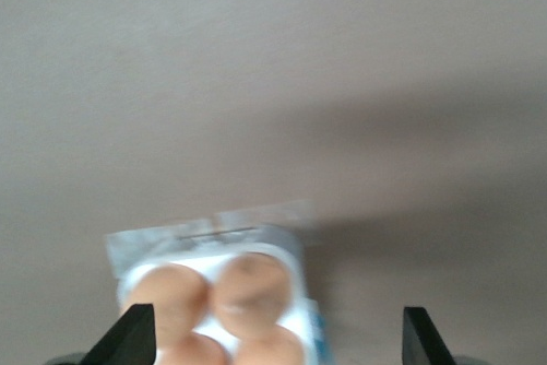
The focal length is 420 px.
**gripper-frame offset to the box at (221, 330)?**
left 3.8 cm / down 4.0 cm / forward 6.3 cm

